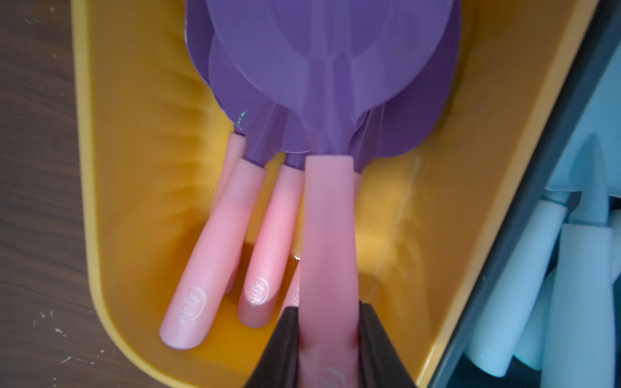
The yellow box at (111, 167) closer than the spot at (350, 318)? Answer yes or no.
no
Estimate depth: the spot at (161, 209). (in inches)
around 5.1 in
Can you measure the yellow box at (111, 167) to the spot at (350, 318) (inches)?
around 4.6 in
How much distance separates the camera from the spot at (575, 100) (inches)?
around 3.0 in
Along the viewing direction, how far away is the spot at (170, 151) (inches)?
around 5.0 in
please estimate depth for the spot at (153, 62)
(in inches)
around 4.2 in
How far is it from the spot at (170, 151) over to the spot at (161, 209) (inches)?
around 1.3 in
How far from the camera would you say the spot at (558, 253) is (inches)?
around 5.4 in
